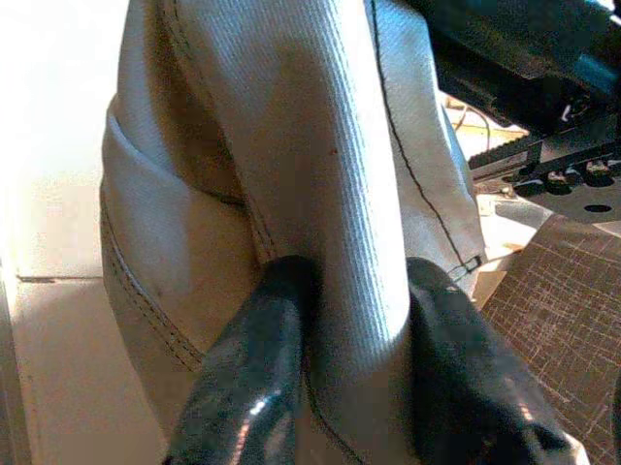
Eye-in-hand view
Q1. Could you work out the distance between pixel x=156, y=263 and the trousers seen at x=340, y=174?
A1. 6.5 cm

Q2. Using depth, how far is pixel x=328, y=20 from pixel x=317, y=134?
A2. 1.8 cm

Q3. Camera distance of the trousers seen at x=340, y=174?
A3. 6.8 cm

